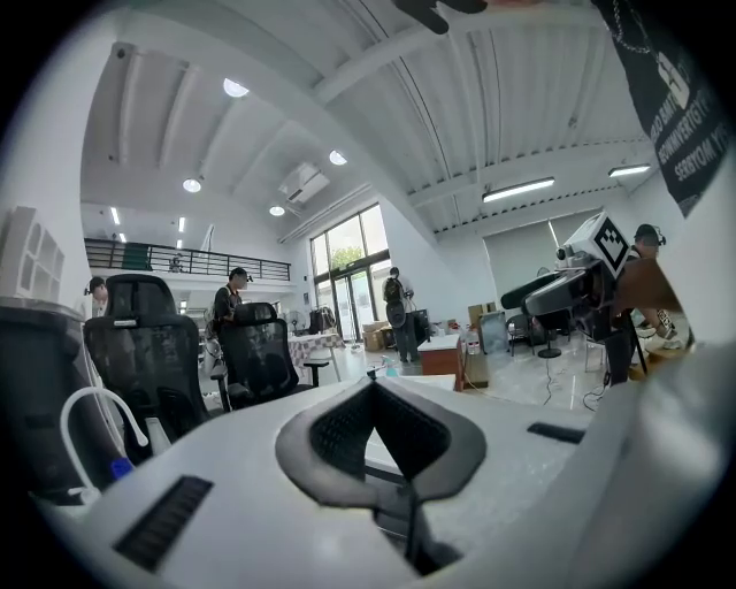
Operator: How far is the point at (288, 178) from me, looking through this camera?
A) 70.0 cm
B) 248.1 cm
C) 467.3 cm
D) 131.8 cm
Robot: C
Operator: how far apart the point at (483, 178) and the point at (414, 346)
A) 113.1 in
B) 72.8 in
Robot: A
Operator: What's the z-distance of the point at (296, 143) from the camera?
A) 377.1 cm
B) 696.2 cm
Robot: A
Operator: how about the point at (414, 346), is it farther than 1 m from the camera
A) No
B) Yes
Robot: B
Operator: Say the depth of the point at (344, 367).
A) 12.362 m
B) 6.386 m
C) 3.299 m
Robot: C
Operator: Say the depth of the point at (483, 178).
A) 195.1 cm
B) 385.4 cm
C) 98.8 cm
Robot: A
